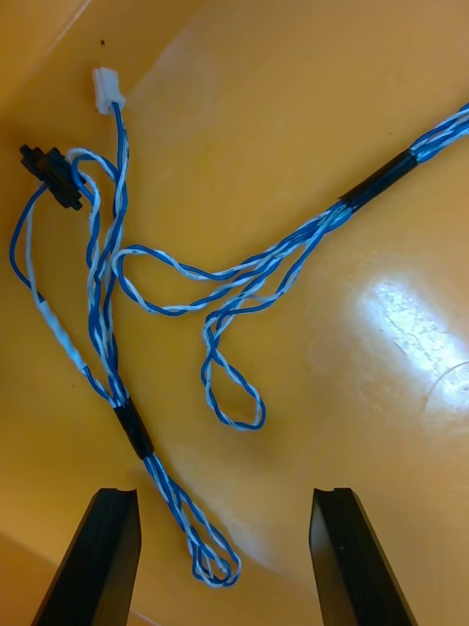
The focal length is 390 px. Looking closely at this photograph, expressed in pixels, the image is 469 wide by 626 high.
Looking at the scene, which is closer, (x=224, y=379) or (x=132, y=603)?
(x=224, y=379)

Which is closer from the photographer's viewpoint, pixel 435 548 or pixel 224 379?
pixel 224 379

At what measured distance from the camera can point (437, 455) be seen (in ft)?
0.401

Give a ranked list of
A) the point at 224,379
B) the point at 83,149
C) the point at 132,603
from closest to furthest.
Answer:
the point at 83,149 → the point at 224,379 → the point at 132,603

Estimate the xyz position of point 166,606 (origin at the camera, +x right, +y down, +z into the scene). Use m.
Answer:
(-0.021, 0.103, 0.134)

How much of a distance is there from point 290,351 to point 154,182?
0.189ft

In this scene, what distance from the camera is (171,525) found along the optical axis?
12.4 centimetres

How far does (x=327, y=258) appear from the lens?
0.336ft

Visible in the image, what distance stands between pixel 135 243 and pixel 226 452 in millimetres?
67

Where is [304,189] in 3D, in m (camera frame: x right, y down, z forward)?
(0.020, -0.031, 0.098)

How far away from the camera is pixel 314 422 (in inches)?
4.57

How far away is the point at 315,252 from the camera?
101mm

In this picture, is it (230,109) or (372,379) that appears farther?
(372,379)

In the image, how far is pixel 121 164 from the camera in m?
0.087

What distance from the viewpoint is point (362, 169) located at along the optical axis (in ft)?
0.320

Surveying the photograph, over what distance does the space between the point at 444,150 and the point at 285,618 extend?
163mm

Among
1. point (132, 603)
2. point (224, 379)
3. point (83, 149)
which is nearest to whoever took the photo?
point (83, 149)

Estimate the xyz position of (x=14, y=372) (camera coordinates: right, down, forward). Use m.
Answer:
(-0.059, 0.016, 0.106)

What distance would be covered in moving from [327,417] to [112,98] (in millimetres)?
101

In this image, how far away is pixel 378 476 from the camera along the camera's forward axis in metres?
0.124

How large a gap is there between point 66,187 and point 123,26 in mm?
40

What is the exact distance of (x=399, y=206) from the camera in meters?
0.100

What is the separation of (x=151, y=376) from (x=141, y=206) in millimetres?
46
